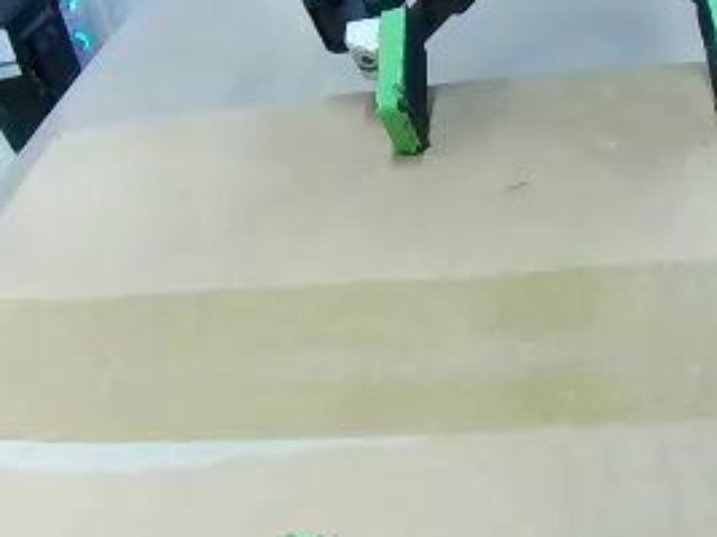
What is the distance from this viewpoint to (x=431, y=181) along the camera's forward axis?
270mm

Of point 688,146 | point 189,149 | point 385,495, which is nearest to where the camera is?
point 385,495

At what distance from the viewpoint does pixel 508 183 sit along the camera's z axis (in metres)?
0.258

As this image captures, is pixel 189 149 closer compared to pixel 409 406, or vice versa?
pixel 409 406

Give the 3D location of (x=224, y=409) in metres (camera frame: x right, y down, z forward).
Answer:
(-0.028, 0.029, 0.199)

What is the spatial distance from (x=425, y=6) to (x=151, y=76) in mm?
352

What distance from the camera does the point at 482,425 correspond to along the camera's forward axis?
0.178 meters

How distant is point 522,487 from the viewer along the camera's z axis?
0.534ft

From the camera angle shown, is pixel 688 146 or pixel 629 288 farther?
pixel 688 146

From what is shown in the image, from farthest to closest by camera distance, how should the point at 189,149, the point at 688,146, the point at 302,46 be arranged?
1. the point at 302,46
2. the point at 189,149
3. the point at 688,146

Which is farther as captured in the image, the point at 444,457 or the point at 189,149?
the point at 189,149

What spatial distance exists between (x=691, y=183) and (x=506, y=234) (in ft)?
0.168

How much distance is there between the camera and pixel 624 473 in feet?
0.525

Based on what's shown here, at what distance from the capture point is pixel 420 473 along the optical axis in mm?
171

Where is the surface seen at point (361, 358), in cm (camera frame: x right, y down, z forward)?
(0.0, 1.9, 20.3)

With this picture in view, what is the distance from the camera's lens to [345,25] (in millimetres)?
302

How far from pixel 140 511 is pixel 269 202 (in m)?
0.119

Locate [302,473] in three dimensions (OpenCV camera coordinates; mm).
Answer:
(-11, 38, 178)

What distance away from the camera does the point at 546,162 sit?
0.872 ft

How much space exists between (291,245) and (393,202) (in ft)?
0.102

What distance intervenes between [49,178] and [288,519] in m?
0.196

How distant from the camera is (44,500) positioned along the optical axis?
188 mm

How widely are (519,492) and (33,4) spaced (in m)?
2.185
